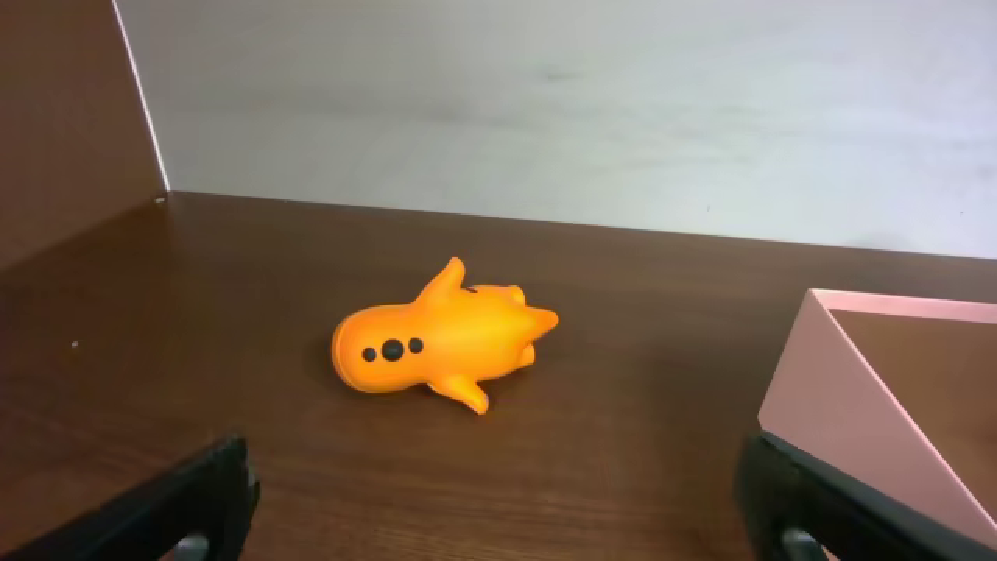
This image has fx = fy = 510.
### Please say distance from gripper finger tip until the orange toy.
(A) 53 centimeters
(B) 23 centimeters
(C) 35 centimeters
B

